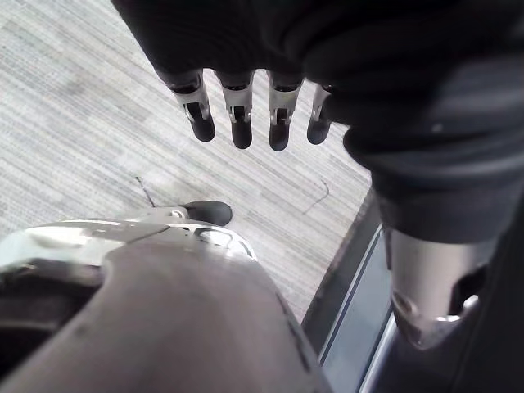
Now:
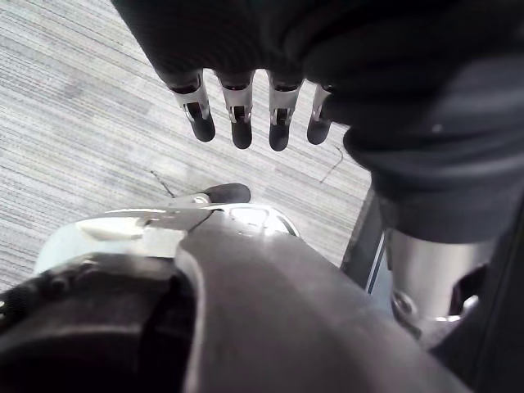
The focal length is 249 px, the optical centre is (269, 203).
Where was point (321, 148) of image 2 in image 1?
[308, 180]
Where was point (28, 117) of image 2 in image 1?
[25, 106]
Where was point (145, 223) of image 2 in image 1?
[91, 234]
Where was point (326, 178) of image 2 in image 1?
[309, 211]
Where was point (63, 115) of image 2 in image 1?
[60, 109]
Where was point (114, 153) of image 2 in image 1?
[102, 154]
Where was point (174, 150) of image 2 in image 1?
[164, 160]
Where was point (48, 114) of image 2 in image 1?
[46, 106]
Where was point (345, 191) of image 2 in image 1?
[327, 227]
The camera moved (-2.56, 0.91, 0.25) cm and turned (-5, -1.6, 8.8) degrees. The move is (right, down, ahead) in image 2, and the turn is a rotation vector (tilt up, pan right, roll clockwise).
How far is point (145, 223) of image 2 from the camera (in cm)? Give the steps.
Match in image 1: (91, 234)
Lens distortion: small
Without the rotation = (91, 234) rotated by (5, 1.6, -8.8) degrees = (108, 237)
Disparity in x = 108 - 145 = -37 px
Pixels from centre = 108 - 269 = -161 px
Depth = (focal length * move right - pixels from centre * move ahead) / disparity = (249 * (-2.56) - (-161) * 0.25) / (-37) = (-637.44 - (-40.25)) / (-37) = -597.19 / (-37) = 16.1 cm
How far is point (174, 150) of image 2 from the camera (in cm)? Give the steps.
Match in image 1: (164, 160)
Lens distortion: small
Without the rotation = (164, 160) rotated by (5, 1.6, -8.8) degrees = (163, 154)
Disparity in x = 163 - 174 = -11 px
Pixels from centre = 163 - 269 = -106 px
Depth = (focal length * move right - pixels from centre * move ahead) / disparity = (249 * (-2.56) - (-106) * 0.25) / (-11) = (-637.44 - (-26.5)) / (-11) = -610.94 / (-11) = 55.5 cm
